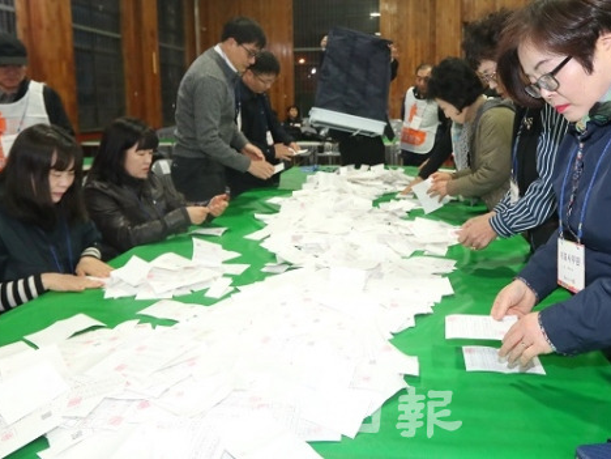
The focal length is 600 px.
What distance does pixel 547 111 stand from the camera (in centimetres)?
175

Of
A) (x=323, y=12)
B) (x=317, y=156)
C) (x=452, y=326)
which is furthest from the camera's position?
(x=323, y=12)

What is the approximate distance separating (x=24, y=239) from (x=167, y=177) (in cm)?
144

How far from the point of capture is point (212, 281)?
172 cm

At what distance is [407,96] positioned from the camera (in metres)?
5.67

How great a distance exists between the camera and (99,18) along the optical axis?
7.41 m

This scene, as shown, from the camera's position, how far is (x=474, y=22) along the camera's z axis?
2099 mm

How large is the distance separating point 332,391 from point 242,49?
2.53 meters

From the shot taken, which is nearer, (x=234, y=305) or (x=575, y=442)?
(x=575, y=442)

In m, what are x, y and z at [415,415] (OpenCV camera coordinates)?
(0.18, 0.31, 0.99)

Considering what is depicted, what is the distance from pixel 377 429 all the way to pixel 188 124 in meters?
2.52

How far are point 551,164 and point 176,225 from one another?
137cm

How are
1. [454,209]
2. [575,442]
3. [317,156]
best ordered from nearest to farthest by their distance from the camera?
[575,442], [454,209], [317,156]

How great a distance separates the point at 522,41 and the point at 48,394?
1006 mm

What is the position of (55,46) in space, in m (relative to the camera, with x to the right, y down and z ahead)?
(-2.54, -1.86, 6.23)

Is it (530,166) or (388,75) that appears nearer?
(530,166)

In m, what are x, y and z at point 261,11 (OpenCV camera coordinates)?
(-0.70, -3.49, 9.66)

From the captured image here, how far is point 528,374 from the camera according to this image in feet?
3.63

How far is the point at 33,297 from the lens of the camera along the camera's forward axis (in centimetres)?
170

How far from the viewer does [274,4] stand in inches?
379

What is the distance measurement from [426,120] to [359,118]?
1.65 meters

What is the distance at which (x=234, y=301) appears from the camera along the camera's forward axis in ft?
4.86

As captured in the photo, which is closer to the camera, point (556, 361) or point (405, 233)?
point (556, 361)
